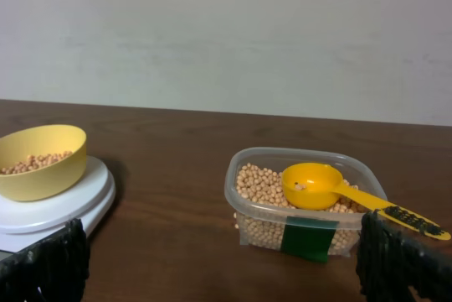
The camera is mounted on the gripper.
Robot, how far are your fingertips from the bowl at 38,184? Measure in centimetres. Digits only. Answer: 26.4
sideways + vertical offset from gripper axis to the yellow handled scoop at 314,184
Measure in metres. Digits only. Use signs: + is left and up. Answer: -0.110, -0.096
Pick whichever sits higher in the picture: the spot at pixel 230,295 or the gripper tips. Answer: the gripper tips
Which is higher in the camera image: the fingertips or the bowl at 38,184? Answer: the bowl at 38,184
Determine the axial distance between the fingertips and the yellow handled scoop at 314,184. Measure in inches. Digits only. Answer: 7.7
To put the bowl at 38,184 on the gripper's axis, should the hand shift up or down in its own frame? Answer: down
